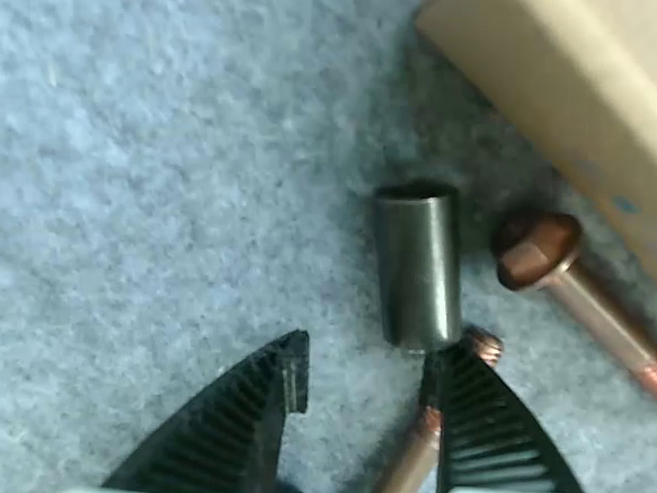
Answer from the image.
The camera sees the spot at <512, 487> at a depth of 8cm.
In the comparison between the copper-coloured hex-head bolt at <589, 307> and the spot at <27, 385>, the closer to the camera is the copper-coloured hex-head bolt at <589, 307>.
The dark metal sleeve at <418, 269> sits 11cm from the camera.
